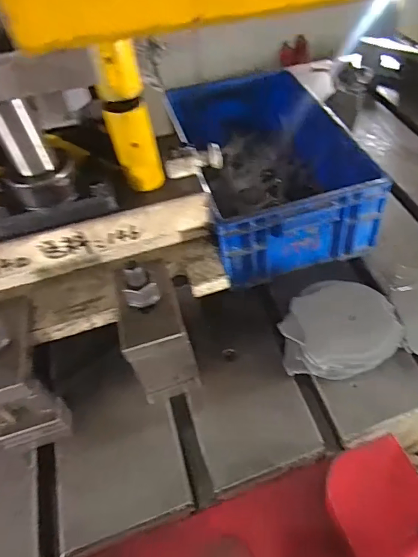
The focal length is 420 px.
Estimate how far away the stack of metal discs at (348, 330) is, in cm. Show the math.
Edge pixels: (278, 328), (402, 328)
Actual span ≈ 20.0 cm
Apparent span = 402 - 278 = 124 px
Distance = focal length × actual span / apparent span = 420 × 20.0 / 124 = 67.7 cm
